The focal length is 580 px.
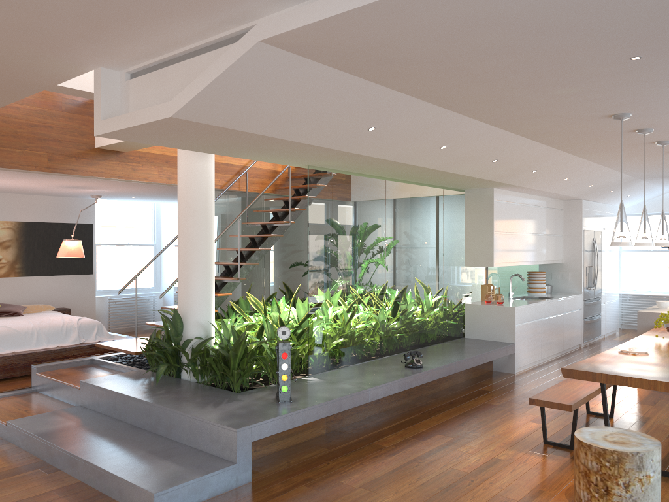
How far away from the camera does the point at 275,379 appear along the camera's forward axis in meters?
5.21

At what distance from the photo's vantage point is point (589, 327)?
912 cm

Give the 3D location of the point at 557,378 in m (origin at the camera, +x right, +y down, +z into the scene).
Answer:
(2.60, 1.49, 6.74)

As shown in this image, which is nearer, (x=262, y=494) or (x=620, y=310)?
(x=262, y=494)

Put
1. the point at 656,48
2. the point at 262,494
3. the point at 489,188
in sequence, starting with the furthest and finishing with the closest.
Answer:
1. the point at 489,188
2. the point at 262,494
3. the point at 656,48

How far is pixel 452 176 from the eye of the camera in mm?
6000

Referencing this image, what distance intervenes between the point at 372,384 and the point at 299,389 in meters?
0.63

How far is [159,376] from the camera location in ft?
15.9

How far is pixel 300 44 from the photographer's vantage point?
9.34ft

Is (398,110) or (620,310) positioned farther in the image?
(620,310)

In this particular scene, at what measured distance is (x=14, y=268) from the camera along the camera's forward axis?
8847 mm

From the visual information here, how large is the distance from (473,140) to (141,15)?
3.00 m

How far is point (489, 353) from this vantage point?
6.46 metres

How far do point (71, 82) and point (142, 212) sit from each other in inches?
266

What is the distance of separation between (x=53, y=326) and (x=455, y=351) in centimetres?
503

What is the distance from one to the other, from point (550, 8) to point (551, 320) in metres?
6.19

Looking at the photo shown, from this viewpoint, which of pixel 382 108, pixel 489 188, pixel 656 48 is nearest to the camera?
pixel 656 48

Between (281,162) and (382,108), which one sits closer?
(382,108)

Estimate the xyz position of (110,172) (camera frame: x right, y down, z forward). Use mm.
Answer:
(-2405, -839, 6226)

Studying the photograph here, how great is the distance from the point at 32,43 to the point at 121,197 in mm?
6468

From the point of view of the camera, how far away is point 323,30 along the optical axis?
266cm

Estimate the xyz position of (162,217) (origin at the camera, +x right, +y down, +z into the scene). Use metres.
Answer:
(-3.26, -0.63, 10.98)

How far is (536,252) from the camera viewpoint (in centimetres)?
821
